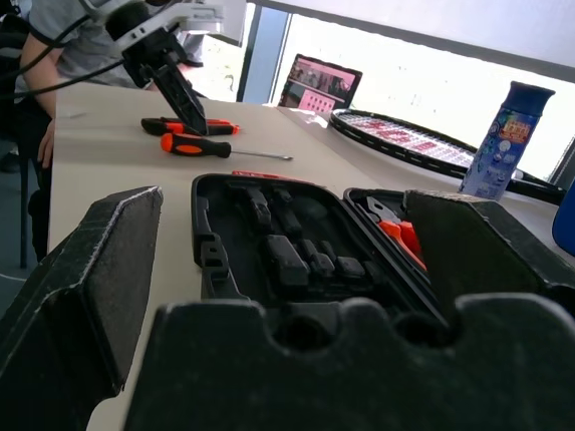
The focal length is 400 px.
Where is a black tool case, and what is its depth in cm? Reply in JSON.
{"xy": [277, 243], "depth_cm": 29.6}
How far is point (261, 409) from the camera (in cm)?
3.9
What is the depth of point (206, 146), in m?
0.46
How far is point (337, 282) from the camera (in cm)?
27.5
